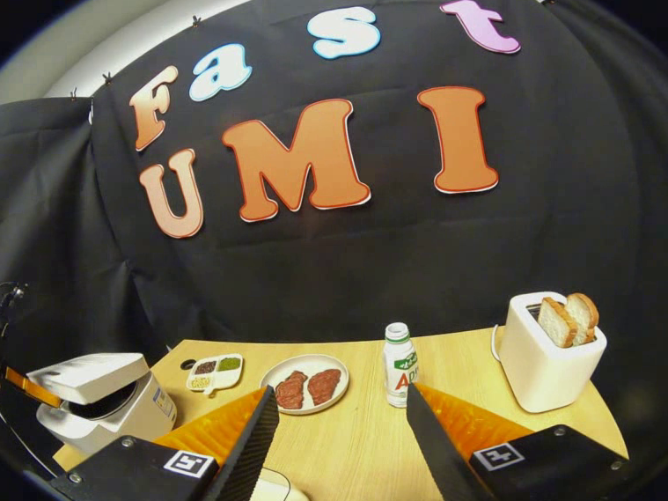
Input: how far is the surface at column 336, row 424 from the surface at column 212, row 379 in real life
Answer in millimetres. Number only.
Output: 372
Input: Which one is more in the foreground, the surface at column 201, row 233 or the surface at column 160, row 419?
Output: surface at column 160, row 419
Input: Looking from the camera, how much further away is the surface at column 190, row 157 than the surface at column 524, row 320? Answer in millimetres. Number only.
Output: 373
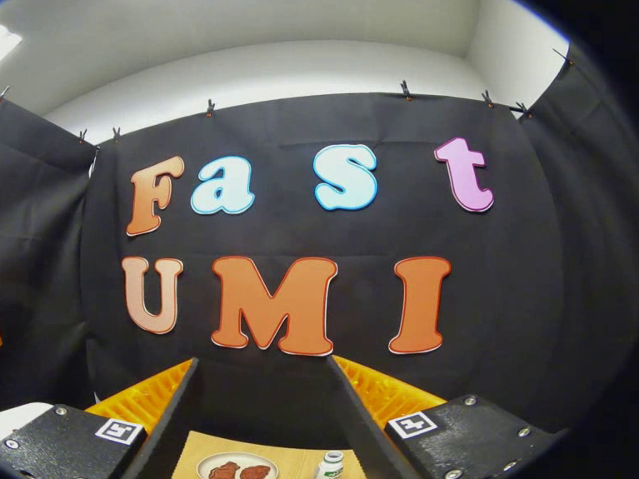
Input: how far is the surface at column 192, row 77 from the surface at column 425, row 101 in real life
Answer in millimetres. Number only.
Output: 1687
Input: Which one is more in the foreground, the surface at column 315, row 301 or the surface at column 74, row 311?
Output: surface at column 315, row 301
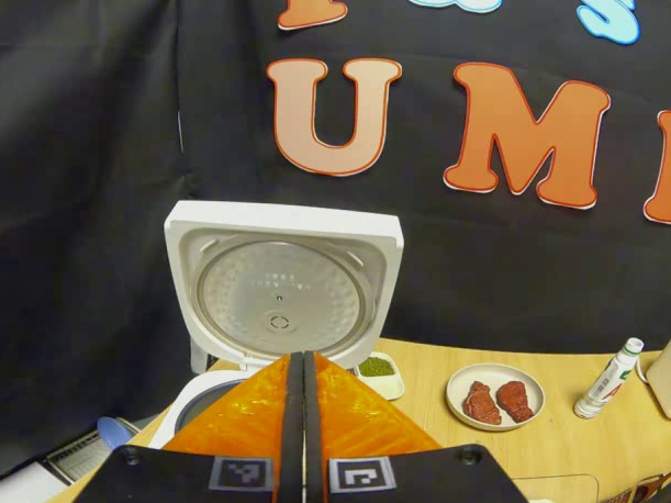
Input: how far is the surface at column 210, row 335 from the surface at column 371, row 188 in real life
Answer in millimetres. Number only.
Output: 501
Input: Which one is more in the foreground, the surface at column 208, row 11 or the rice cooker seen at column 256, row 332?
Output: rice cooker seen at column 256, row 332
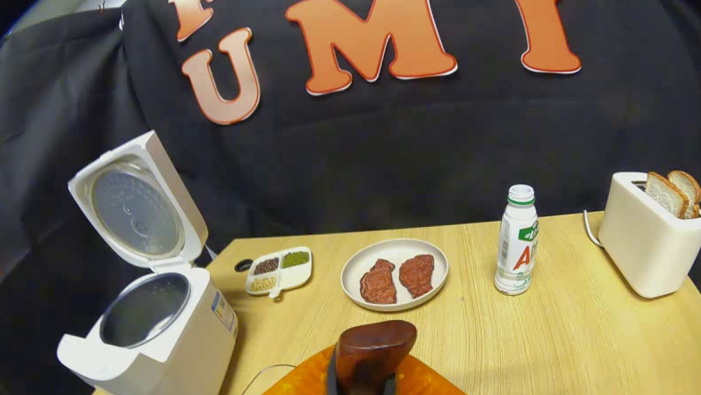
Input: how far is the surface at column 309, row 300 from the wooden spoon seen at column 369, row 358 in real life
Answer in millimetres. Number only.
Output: 460
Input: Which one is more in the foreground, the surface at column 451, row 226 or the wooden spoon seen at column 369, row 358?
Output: wooden spoon seen at column 369, row 358
